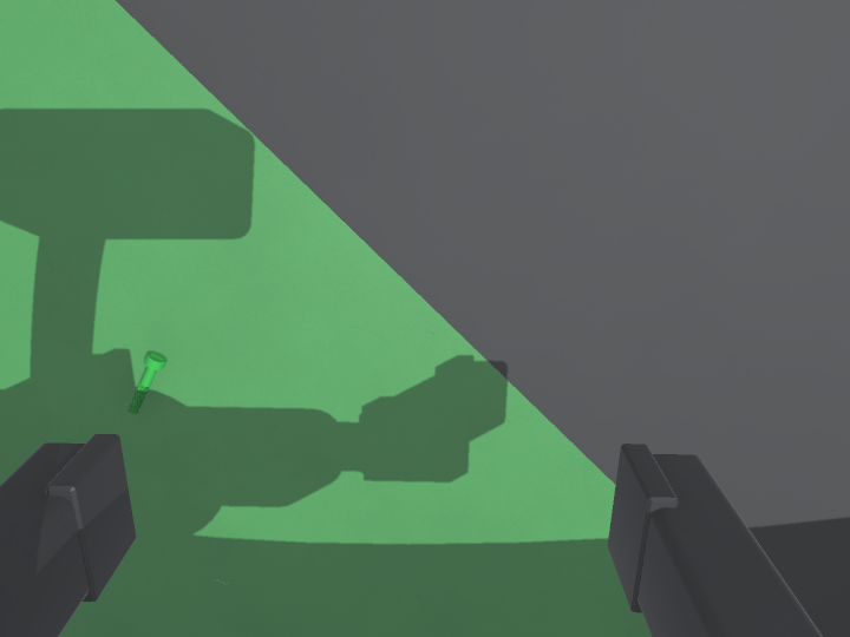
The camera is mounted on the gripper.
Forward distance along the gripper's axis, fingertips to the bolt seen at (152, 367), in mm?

approx. 68 millimeters

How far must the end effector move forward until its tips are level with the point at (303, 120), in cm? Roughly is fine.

approx. 7 centimeters

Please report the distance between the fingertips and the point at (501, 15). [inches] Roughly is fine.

approx. 5 inches

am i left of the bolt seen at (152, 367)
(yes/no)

no

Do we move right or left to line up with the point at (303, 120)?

left

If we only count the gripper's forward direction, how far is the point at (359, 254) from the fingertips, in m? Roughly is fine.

approx. 0.07 meters

